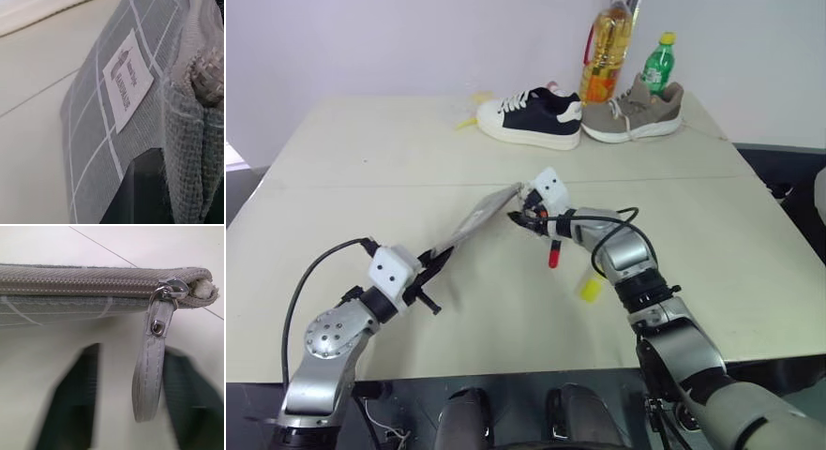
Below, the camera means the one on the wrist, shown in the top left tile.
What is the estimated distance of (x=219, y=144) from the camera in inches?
2.35

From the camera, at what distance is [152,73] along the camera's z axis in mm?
126

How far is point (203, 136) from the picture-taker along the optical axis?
59mm

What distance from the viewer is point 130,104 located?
0.134 m

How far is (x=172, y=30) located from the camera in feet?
0.397

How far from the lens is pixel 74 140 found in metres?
0.184

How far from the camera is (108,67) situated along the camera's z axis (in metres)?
0.166

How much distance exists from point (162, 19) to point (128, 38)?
0.027m

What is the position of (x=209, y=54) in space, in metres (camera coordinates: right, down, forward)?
(0.016, -0.009, 0.063)

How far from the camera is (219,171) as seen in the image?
0.061 m

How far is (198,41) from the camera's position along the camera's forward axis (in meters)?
0.068

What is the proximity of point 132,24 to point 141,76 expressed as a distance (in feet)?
0.113

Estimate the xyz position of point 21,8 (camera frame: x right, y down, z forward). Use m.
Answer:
(-0.094, -0.108, 0.416)

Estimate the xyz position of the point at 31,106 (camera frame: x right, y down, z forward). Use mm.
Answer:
(-58, -4, 289)
